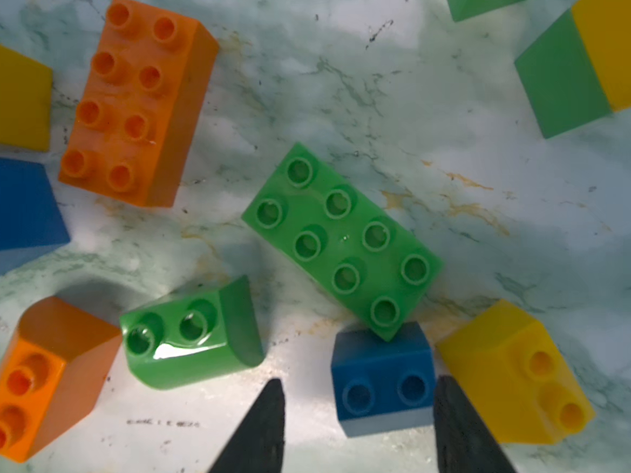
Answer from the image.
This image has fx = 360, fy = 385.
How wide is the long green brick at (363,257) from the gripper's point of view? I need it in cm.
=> 3.1 cm
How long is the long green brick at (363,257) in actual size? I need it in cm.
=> 6.3 cm
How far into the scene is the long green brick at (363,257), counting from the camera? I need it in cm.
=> 12.2 cm
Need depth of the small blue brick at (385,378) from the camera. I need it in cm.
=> 11.0 cm
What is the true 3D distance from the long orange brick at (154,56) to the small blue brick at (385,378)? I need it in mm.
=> 126 mm
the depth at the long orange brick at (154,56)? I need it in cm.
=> 12.6 cm
